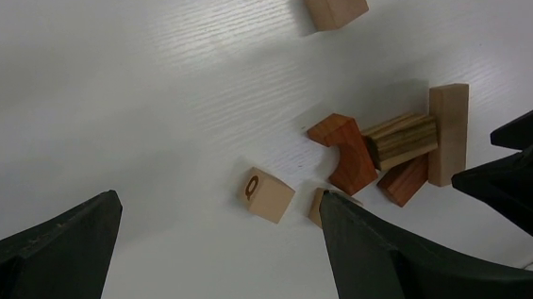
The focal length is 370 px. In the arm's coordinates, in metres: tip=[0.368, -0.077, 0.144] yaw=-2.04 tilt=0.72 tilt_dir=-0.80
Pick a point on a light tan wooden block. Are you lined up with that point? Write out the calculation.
Light tan wooden block: at (265, 195)
Where the gripper would land, going straight down: (175, 143)
Gap right in the picture: about 0.064 m
Gap up in the picture: about -0.040 m
Picture right, in the arm's axes = (cos(yaw), sin(yaw)) = (cos(-2.04), sin(-2.04)) = (-0.452, -0.892)
Picture up, in the arm's axes = (-sin(yaw), cos(yaw)) = (0.892, -0.452)
Move = gap right * picture right + gap up * picture up = 0.064 * (-0.452, -0.892) + (-0.040) * (0.892, -0.452) = (-0.065, -0.039) m
Goal = tip + move = (0.368, -0.077) + (-0.065, -0.039) = (0.303, -0.116) m
Distance to move = sqrt((-0.065)^2 + (-0.039)^2) = 0.076 m
Lined up (within 0.02 m)? 0.076 >= 0.02, so no
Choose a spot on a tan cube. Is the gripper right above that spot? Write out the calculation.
Tan cube: at (337, 2)
Where the gripper would land, going straight down: (175, 143)
Gap right in the picture: about 0.115 m
Gap up in the picture: about 0.100 m
Picture right, in the arm's axes = (cos(yaw), sin(yaw)) = (cos(-2.04), sin(-2.04)) = (-0.452, -0.892)
Picture up, in the arm's axes = (-sin(yaw), cos(yaw)) = (0.892, -0.452)
Move = gap right * picture right + gap up * picture up = 0.115 * (-0.452, -0.892) + 0.100 * (0.892, -0.452) = (0.037, -0.148) m
Goal = tip + move = (0.368, -0.077) + (0.037, -0.148) = (0.405, -0.225) m
Distance to move = sqrt(0.037^2 + (-0.148)^2) = 0.153 m
Lined up (within 0.02 m)? 0.153 >= 0.02, so no
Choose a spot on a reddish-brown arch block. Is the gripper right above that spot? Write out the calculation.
Reddish-brown arch block: at (356, 173)
Where the gripper would land, going straight down: (175, 143)
Gap right in the picture: about 0.145 m
Gap up in the picture: about -0.030 m
Picture right, in the arm's axes = (cos(yaw), sin(yaw)) = (cos(-2.04), sin(-2.04)) = (-0.452, -0.892)
Picture up, in the arm's axes = (-sin(yaw), cos(yaw)) = (0.892, -0.452)
Move = gap right * picture right + gap up * picture up = 0.145 * (-0.452, -0.892) + (-0.030) * (0.892, -0.452) = (-0.092, -0.116) m
Goal = tip + move = (0.368, -0.077) + (-0.092, -0.116) = (0.276, -0.193) m
Distance to move = sqrt((-0.092)^2 + (-0.116)^2) = 0.148 m
Lined up (within 0.02 m)? 0.148 >= 0.02, so no
